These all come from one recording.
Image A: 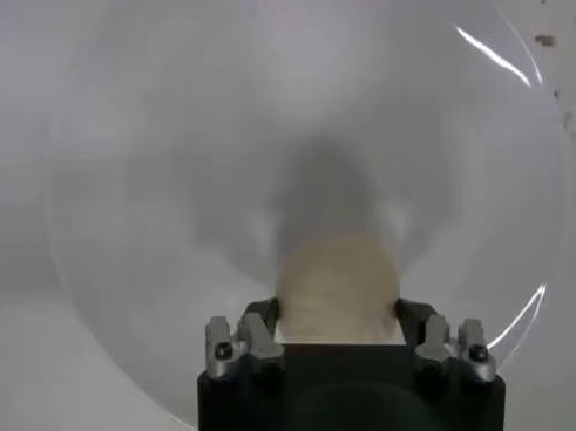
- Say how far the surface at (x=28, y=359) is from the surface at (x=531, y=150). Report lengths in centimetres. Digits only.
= 34.8
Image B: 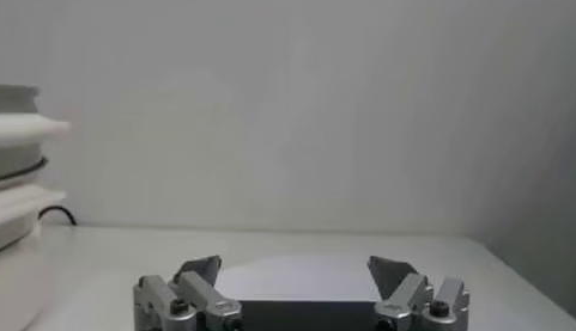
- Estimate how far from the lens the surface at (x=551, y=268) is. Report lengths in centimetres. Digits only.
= 63.8
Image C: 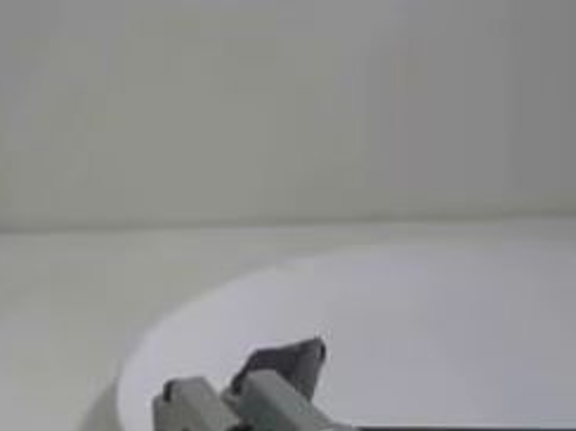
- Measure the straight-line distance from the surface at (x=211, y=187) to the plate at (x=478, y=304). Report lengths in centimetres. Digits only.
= 29.9
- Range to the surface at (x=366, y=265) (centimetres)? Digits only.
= 50.4
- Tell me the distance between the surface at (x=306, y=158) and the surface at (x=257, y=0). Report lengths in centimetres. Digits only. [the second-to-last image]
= 24.4
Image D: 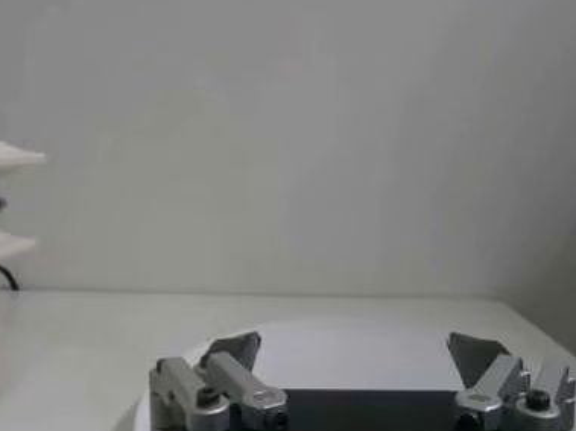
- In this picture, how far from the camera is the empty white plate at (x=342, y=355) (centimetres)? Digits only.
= 47.4
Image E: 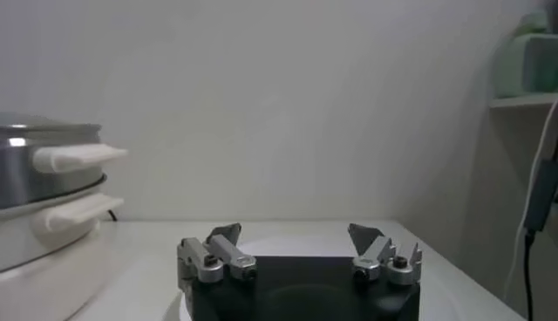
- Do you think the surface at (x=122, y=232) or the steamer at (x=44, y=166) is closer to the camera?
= steamer at (x=44, y=166)
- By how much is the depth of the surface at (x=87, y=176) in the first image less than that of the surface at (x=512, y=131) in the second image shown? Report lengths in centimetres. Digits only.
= 36.1
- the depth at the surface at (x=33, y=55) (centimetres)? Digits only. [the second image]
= 60.0
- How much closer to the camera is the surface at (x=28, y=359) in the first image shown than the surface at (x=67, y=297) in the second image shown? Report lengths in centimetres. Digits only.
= 16.7
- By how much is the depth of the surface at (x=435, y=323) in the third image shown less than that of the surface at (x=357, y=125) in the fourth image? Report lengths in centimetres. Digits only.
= 18.0
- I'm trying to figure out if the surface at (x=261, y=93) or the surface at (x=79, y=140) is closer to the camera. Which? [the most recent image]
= surface at (x=79, y=140)
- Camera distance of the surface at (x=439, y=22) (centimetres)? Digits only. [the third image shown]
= 63.7
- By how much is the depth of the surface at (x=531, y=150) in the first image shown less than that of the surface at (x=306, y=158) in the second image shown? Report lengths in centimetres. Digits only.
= 37.1
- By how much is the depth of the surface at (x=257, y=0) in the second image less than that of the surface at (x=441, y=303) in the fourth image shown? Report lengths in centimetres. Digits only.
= 9.5
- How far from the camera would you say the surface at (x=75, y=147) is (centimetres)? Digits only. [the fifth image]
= 29.6
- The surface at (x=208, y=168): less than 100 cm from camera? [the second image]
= Yes.
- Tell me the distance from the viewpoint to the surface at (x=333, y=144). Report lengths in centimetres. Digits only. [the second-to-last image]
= 64.4
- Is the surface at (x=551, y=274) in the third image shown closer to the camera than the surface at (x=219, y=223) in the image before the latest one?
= Yes.
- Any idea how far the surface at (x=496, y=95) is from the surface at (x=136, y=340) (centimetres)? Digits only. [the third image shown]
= 36.2
